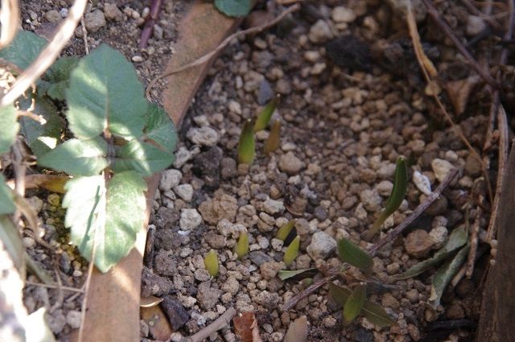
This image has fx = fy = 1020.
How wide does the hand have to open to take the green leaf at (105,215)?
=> I'd say 38 mm.
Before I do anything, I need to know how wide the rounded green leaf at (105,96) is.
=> About 36 mm.
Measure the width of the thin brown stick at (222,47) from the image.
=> About 3 mm, judging by the image.
